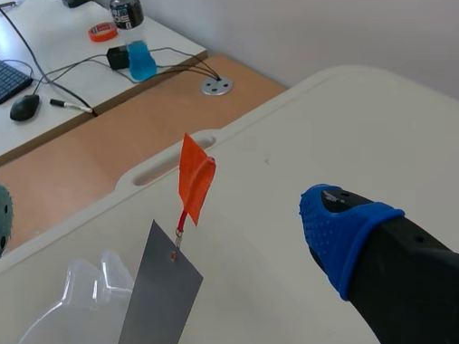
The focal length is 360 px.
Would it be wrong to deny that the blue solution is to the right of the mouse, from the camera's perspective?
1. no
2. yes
2
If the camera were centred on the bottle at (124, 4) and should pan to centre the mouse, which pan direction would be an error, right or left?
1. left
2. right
2
